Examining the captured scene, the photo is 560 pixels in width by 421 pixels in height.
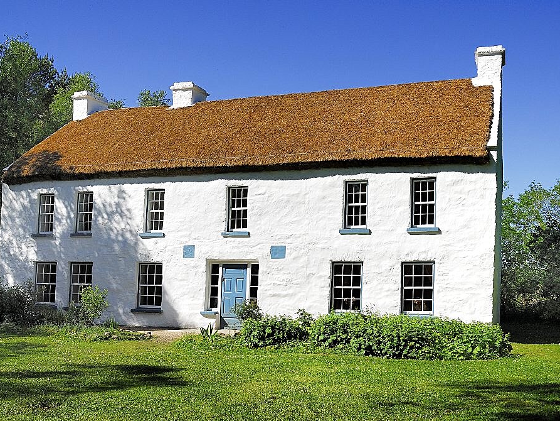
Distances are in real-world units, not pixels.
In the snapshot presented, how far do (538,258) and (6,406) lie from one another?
2343 cm

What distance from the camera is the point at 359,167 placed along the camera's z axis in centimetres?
2060

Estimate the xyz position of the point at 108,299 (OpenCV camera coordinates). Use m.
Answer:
(-5.90, 3.06, 23.16)

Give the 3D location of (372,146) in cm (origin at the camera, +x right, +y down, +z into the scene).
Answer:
(281, -194, 2057)

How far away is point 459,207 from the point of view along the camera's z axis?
19.4 metres

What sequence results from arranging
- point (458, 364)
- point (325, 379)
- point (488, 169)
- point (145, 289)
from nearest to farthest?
point (325, 379)
point (458, 364)
point (488, 169)
point (145, 289)

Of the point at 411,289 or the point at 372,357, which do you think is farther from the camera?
the point at 411,289

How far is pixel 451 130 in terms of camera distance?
799 inches

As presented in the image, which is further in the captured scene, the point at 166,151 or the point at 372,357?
the point at 166,151

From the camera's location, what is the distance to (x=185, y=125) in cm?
2488

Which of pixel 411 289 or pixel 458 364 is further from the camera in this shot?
pixel 411 289

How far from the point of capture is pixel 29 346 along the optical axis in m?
16.7

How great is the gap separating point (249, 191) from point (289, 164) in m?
1.71

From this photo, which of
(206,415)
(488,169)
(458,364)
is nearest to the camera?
(206,415)

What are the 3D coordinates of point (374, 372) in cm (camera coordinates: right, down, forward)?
(183, 315, 1316)

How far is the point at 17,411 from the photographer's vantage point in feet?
30.7

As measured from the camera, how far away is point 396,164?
66.1 feet

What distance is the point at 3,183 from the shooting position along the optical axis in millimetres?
25982

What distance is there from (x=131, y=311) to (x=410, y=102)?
1169 centimetres

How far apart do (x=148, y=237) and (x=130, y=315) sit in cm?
271

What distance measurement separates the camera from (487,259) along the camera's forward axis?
1896cm

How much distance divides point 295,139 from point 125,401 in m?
13.3

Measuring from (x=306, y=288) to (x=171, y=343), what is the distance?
16.1ft
